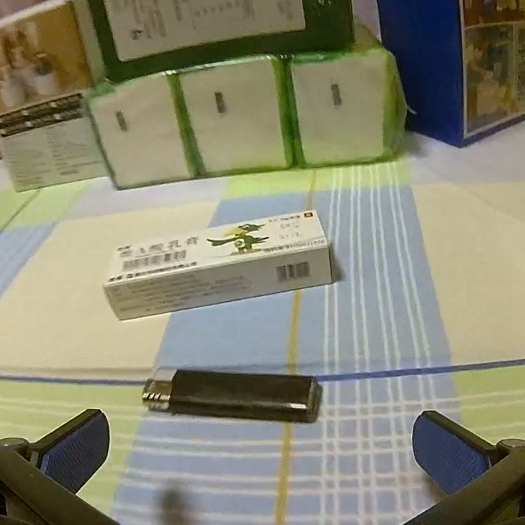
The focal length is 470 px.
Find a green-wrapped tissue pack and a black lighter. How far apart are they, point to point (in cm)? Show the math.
Green-wrapped tissue pack: at (243, 121), depth ≈ 35.0 cm
Black lighter: at (231, 394), depth ≈ 20.5 cm
Offset in the image plane ≈ 18.3 cm
Depth offset = 35.0 − 20.5 = 14.5 cm
Total distance = √(offset in the image plane² + depth offset²) = √(18.3² + 14.5²) = 23.3 cm
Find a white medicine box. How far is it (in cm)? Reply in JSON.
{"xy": [219, 268], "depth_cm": 24.7}
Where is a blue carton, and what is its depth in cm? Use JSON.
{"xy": [467, 7], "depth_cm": 29.1}
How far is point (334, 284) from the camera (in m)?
0.258
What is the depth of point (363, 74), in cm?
31.4
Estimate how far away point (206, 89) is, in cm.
33.4
